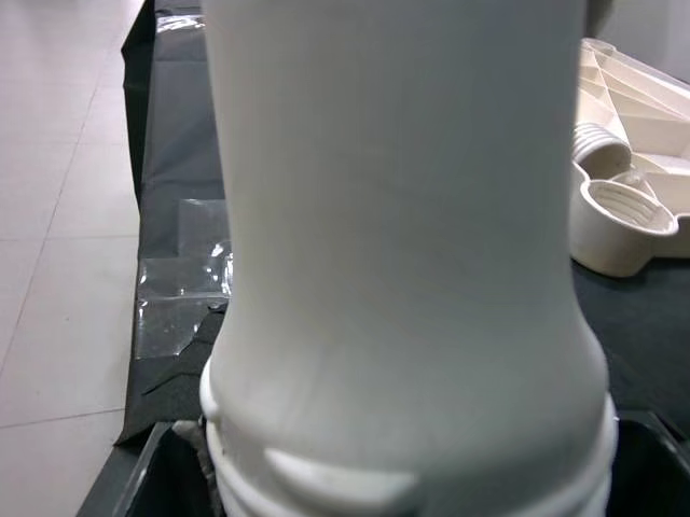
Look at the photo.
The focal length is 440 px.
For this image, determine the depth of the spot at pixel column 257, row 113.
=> Its depth is about 2.5 in.
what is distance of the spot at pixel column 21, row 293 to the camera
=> 38.7 in from the camera.
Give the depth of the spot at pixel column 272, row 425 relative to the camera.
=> The spot at pixel column 272, row 425 sits about 2.5 in away.
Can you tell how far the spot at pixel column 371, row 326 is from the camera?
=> 2.4 in or so.
